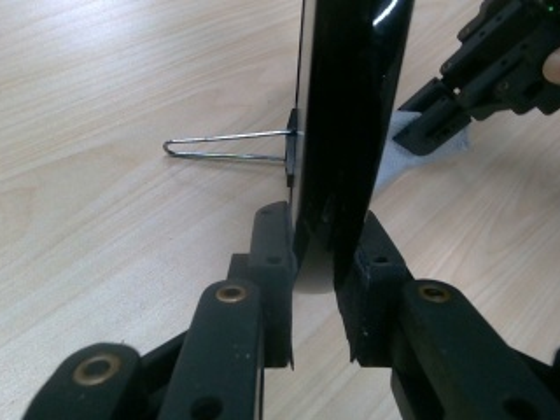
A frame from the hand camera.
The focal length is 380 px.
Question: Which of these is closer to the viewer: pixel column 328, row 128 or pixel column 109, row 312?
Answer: Pixel column 328, row 128.

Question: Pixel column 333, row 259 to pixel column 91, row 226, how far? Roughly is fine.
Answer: 15 centimetres.

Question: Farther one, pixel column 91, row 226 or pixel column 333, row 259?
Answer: Pixel column 91, row 226.

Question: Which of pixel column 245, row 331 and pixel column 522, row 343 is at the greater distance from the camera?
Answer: Pixel column 522, row 343.

